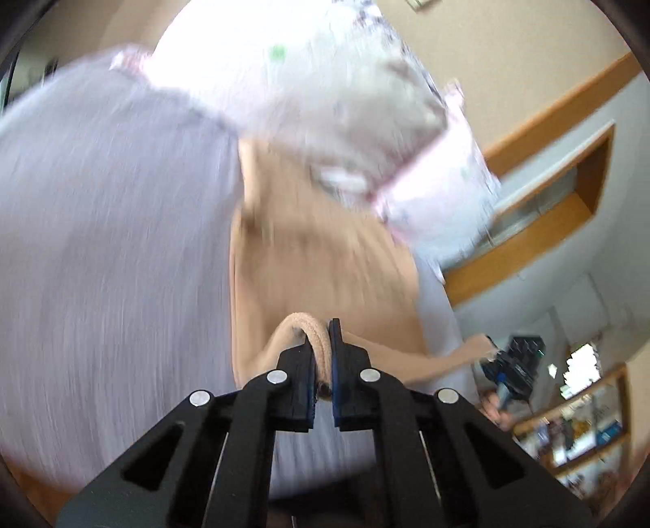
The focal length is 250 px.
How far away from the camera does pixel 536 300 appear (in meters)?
1.89

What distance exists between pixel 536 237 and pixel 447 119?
1.61 meters

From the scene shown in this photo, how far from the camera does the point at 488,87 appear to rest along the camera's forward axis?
1.484 ft

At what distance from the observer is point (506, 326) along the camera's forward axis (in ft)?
7.68

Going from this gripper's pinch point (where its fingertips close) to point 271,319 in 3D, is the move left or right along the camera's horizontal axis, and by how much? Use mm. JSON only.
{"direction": "left", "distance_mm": 50}

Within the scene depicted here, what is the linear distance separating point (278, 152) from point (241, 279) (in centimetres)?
25.3

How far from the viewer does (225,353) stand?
182mm

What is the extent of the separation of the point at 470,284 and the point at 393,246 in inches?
62.11

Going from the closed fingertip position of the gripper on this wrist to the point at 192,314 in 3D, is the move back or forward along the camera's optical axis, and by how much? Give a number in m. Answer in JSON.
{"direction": "forward", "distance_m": 0.047}

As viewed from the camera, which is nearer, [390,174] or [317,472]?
[317,472]

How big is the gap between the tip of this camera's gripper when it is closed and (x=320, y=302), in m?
0.17

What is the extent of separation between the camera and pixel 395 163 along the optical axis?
50.7cm

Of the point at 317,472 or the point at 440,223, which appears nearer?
the point at 317,472

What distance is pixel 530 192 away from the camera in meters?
0.77

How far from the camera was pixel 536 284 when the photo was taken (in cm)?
167.9

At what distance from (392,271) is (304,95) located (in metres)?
0.39

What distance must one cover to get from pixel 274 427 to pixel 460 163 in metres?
0.67

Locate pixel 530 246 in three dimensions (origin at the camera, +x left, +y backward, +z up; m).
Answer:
(-1.592, -1.445, 0.144)

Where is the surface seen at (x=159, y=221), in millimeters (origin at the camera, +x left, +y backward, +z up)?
(151, -190, 40)

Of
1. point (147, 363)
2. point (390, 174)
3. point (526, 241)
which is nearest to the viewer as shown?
point (147, 363)

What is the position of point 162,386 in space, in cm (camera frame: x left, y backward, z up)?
(11.1, -13.0, -8.3)

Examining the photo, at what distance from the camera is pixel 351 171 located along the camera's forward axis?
1.531ft

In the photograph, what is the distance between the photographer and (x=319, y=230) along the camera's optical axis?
1.266ft

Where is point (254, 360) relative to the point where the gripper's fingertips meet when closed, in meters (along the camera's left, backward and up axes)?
(0.055, -0.052, -0.040)

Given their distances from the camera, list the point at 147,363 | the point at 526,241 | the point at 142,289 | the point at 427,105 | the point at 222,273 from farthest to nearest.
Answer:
the point at 526,241 > the point at 427,105 > the point at 222,273 > the point at 142,289 > the point at 147,363

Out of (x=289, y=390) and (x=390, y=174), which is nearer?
(x=289, y=390)

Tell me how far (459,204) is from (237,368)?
654 mm
